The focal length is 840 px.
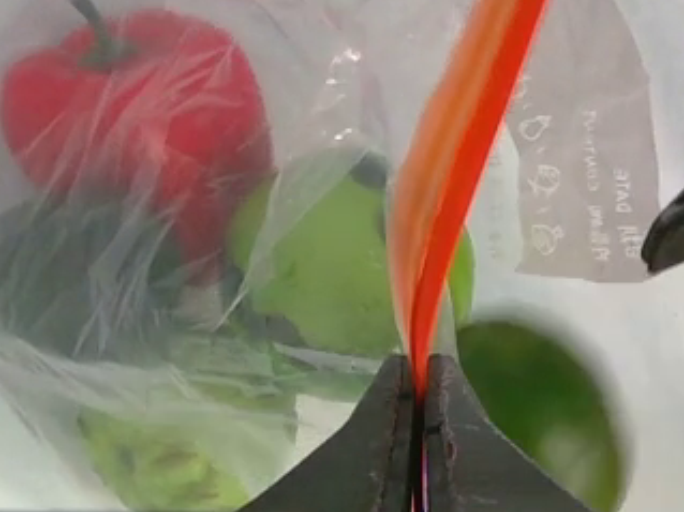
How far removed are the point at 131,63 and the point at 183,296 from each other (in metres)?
0.09

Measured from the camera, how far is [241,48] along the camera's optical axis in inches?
13.44

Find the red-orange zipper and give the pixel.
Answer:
(474, 99)

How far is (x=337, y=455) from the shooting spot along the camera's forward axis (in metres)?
0.10

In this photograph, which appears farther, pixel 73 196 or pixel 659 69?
pixel 659 69

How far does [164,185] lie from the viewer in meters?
0.31

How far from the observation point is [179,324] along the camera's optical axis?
0.30 meters

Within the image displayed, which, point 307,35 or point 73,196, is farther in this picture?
point 307,35

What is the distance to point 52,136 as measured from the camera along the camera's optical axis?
315mm

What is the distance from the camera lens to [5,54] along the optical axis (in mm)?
312

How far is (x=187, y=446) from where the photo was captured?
0.31 metres

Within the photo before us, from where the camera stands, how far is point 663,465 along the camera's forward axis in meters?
0.50

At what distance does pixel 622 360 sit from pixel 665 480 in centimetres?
8.8

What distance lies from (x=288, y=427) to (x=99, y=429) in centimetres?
7.7

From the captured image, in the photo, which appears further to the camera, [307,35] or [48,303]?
[307,35]

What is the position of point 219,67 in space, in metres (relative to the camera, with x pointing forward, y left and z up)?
(0.333, 0.047, 0.073)

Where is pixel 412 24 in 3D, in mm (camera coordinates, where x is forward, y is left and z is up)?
(383, -33, 105)

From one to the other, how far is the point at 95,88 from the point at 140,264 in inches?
2.71
